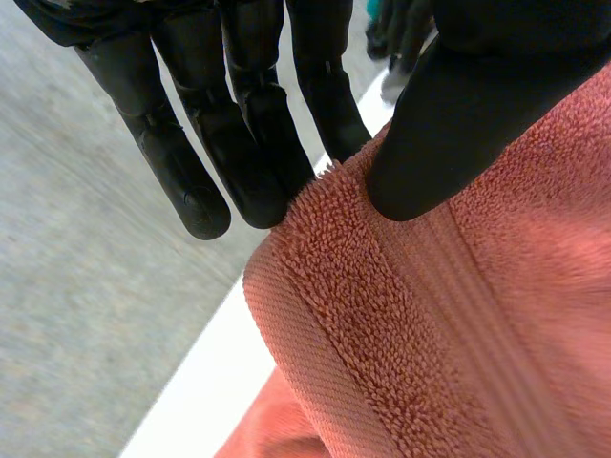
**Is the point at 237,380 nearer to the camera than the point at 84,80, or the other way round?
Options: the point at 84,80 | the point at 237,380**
the point at 237,380

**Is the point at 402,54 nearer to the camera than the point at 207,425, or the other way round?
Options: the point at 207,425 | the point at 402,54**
the point at 207,425

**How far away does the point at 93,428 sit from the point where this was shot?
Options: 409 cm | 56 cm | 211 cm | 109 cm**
56 cm

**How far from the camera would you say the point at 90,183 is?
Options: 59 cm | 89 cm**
59 cm

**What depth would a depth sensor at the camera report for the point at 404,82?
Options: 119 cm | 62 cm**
62 cm

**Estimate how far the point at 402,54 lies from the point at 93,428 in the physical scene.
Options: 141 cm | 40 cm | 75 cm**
75 cm

